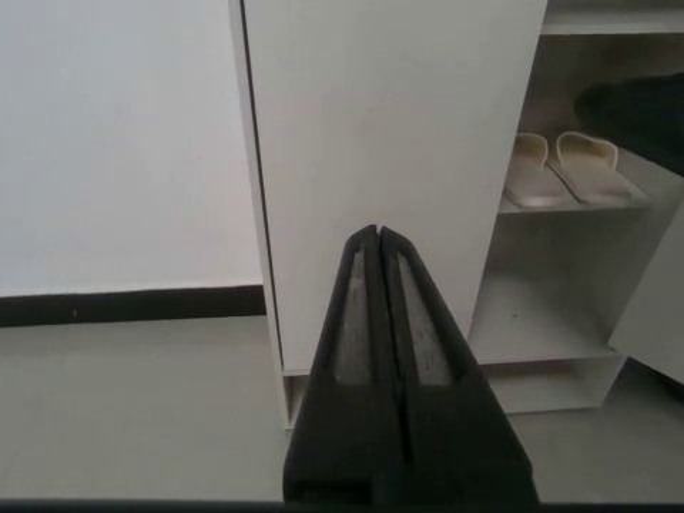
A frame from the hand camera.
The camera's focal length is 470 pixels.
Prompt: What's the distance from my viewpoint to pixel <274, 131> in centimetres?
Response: 39.5 cm

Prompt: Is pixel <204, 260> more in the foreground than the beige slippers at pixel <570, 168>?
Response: No

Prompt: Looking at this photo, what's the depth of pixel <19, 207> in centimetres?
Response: 71.4 cm

